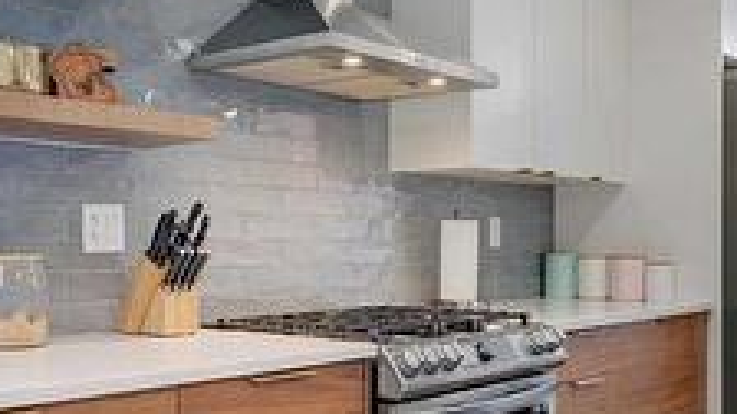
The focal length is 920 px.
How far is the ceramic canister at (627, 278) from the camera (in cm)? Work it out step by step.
Opposite edges: (626, 254), (626, 302)
Real span ≈ 18.5 cm
Span in pixels = 302 − 254 = 48 px
Distance = focal length × real span ÷ span in pixels = 920 × 18.5 ÷ 48 = 354.6 cm
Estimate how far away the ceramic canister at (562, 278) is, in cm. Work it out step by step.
Opposite edges: (560, 251), (560, 300)
Real span ≈ 20.0 cm
Span in pixels = 300 − 251 = 49 px
Distance = focal length × real span ÷ span in pixels = 920 × 20.0 ÷ 49 = 375.5 cm
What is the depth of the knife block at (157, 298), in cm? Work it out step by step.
Opposite edges: (120, 308), (201, 308)
Real span ≈ 19.4 cm
Span in pixels = 201 − 120 = 81 px
Distance = focal length × real span ÷ span in pixels = 920 × 19.4 ÷ 81 = 220.3 cm
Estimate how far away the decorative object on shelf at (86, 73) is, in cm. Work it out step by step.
Opposite edges: (47, 72), (116, 72)
Real span ≈ 15.2 cm
Span in pixels = 116 − 47 = 69 px
Distance = focal length × real span ÷ span in pixels = 920 × 15.2 ÷ 69 = 202.7 cm
